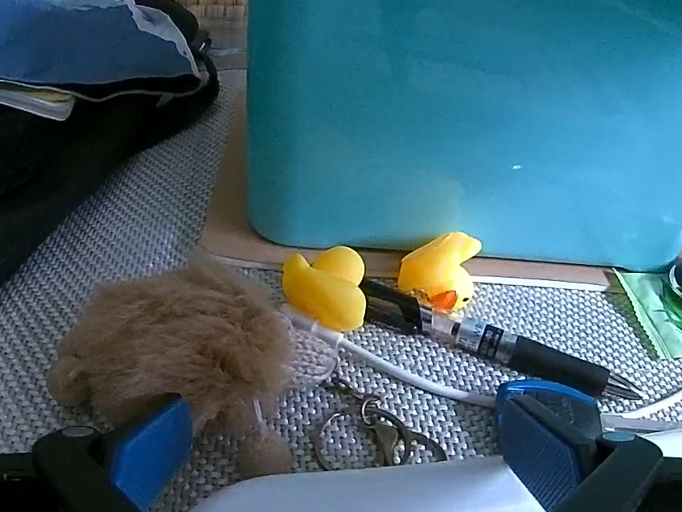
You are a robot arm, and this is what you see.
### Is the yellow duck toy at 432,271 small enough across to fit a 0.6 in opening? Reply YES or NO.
NO

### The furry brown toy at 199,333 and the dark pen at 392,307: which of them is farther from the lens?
The dark pen

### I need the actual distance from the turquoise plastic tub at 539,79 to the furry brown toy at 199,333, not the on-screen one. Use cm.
About 14.7 cm

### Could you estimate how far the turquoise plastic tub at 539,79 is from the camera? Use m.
About 0.205 m

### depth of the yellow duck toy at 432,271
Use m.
About 0.228 m

